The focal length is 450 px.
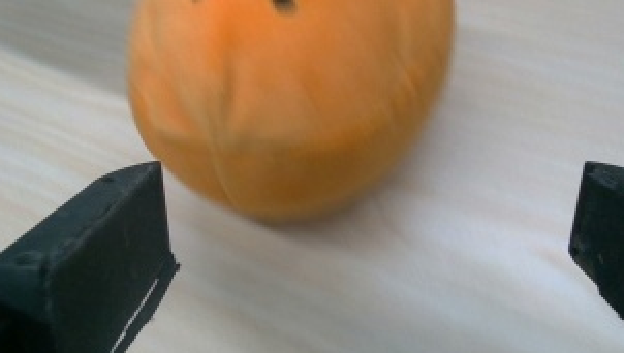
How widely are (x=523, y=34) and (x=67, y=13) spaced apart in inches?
11.36

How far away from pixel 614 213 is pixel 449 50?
0.106m

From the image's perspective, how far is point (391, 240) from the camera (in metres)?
0.189

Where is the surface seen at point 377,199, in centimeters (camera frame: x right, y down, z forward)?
(2.9, 1.0, 20.0)

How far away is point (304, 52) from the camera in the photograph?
12.8 cm

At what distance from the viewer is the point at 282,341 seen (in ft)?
0.563

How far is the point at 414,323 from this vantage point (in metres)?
0.171

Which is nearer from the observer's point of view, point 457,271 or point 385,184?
point 457,271

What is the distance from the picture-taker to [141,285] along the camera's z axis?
0.080m

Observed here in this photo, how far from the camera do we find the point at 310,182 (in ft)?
0.483

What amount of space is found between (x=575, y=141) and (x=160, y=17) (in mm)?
189

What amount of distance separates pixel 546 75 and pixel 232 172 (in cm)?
18.2

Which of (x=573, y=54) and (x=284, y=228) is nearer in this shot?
(x=284, y=228)

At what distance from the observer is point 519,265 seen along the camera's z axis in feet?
0.586

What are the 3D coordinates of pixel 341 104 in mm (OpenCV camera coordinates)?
(9, -22, 134)

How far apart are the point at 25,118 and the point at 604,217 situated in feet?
0.880

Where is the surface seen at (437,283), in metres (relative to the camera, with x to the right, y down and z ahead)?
(0.049, 0.042, 0.178)

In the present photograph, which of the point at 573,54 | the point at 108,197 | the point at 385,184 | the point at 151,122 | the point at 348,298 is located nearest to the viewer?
the point at 108,197

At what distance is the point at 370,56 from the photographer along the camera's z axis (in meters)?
0.136

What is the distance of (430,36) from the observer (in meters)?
0.153

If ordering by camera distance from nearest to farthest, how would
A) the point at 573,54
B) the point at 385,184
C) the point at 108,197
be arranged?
1. the point at 108,197
2. the point at 385,184
3. the point at 573,54

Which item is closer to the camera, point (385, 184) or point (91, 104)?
point (385, 184)

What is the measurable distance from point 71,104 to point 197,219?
0.362 feet
